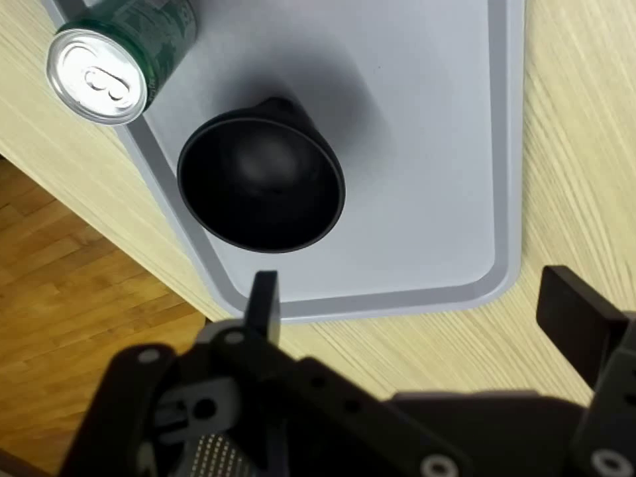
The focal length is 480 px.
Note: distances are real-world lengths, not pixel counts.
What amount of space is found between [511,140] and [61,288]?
1.73 meters

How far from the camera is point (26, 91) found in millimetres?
387

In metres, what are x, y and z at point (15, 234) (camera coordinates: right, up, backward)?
(-0.963, 0.014, -1.542)

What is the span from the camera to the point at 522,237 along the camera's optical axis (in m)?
0.44

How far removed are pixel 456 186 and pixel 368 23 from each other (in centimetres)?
15.2

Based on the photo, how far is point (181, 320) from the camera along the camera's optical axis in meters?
1.76

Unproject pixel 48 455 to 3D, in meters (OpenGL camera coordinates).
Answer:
(-1.496, -1.202, -2.696)

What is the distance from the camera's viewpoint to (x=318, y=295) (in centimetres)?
51.1

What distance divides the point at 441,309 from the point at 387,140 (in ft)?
0.64

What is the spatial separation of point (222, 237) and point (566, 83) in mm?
278

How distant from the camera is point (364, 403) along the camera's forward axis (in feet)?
0.27

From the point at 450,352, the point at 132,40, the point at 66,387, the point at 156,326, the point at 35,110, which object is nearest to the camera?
the point at 132,40

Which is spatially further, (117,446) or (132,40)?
(132,40)

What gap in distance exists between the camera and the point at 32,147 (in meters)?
0.42

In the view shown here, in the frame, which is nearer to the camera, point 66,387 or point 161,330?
point 161,330

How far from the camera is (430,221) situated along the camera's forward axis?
431mm

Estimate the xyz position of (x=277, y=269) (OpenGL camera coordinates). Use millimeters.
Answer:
(-41, -31, -491)

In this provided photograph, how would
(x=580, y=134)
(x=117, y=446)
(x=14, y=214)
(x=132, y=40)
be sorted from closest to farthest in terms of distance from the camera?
(x=117, y=446) → (x=132, y=40) → (x=580, y=134) → (x=14, y=214)

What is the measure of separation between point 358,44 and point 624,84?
0.618 ft

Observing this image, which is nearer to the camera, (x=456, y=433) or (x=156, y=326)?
(x=456, y=433)

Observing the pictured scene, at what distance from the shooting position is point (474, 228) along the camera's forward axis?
431 mm

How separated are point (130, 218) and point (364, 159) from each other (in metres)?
0.23

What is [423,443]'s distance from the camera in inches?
2.90
